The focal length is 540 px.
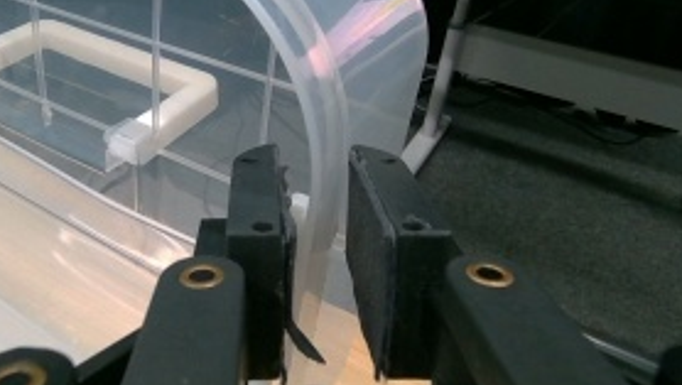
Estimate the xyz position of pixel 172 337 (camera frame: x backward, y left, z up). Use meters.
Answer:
(-0.060, 0.019, -0.016)

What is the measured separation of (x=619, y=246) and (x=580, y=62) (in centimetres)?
46.9

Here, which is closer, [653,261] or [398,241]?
[398,241]

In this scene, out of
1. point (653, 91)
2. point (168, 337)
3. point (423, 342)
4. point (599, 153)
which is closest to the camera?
point (168, 337)

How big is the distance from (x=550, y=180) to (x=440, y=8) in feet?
2.056

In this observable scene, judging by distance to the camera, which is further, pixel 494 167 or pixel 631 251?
pixel 494 167

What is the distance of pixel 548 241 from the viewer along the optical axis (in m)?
1.419

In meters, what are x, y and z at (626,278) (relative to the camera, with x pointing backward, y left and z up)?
(-1.357, -0.660, -0.197)

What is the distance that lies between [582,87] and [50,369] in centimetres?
156.3

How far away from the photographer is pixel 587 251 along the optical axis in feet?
4.628

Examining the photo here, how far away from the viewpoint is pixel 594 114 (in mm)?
1901

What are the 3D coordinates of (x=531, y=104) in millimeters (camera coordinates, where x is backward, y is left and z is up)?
(-1901, -642, 306)

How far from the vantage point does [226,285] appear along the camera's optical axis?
70 millimetres

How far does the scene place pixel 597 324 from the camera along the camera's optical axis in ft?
4.081

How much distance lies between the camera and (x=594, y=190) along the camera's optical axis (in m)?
1.597

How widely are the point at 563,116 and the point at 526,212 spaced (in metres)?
0.545

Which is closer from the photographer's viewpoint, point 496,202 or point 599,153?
point 496,202

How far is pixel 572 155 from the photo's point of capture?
1.708m

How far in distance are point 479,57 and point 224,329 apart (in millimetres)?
1535

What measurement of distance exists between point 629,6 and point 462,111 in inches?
21.66

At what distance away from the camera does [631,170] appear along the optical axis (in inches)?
66.22

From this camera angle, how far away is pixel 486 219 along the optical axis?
1.454 m

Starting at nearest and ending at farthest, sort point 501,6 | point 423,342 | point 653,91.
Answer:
point 423,342, point 653,91, point 501,6
